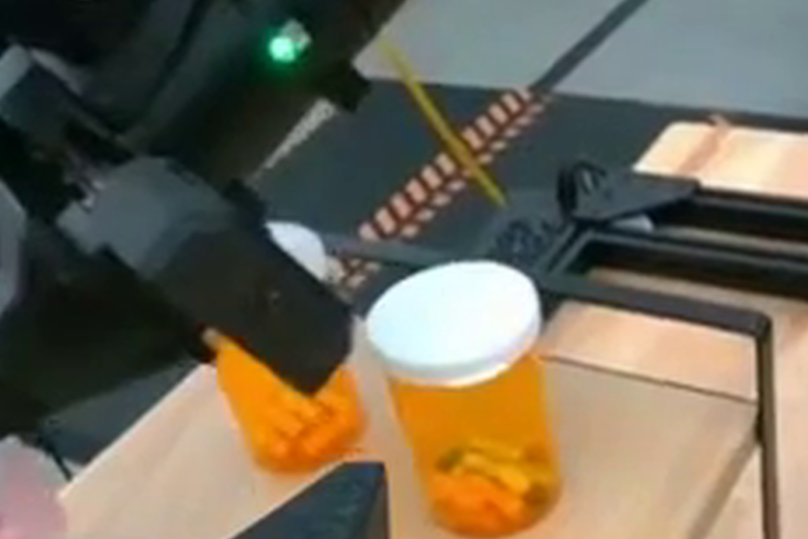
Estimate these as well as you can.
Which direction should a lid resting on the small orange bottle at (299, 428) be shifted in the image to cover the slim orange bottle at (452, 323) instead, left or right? Right
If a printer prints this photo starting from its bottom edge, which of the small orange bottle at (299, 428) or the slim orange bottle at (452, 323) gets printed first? The small orange bottle
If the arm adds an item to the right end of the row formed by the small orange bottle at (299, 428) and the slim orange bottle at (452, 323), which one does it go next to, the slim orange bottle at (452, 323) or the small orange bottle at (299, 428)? The slim orange bottle
